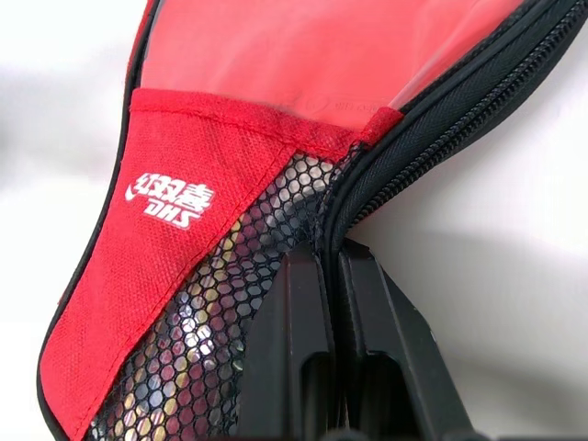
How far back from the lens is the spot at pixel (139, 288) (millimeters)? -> 111 millimeters
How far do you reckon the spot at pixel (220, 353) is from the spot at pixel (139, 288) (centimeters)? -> 3.6 centimeters
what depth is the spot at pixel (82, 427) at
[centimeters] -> 10.7 centimeters
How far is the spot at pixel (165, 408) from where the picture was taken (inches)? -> 3.7 inches
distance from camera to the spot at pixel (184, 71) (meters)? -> 0.147 meters
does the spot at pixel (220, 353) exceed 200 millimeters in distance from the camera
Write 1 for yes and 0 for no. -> 0
